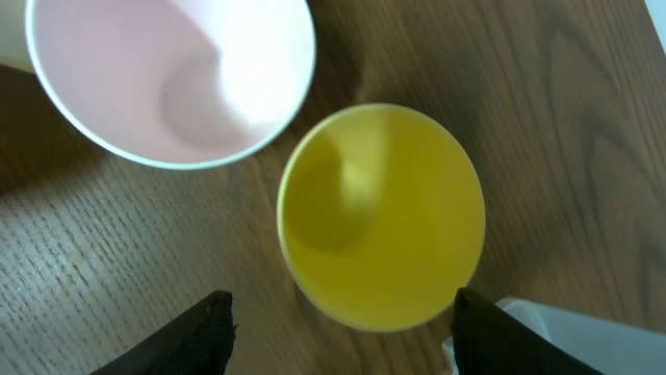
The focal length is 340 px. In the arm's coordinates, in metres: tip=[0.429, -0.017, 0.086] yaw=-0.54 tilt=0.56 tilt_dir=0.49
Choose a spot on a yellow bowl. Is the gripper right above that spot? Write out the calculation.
Yellow bowl: pixel (382, 217)
Where the gripper would land: (318, 292)
Offset right in the picture: about 0.056 m
Offset up in the picture: about 0.020 m
Picture right, in the arm's axes = (cos(yaw), sin(yaw)) = (cos(-0.54), sin(-0.54)) = (0.858, -0.514)
Picture up, in the arm's axes = (-sin(yaw), cos(yaw)) = (0.514, 0.858)
Move = offset right * picture right + offset up * picture up = 0.056 * (0.858, -0.514) + 0.020 * (0.514, 0.858) = (0.058, -0.012) m
Goal = tip + move = (0.429, -0.017) + (0.058, -0.012) = (0.487, -0.029) m
Distance to move = sqrt(0.058^2 + (-0.012)^2) = 0.059 m
Lined up (within 0.02 m)? 0.059 >= 0.02, so no
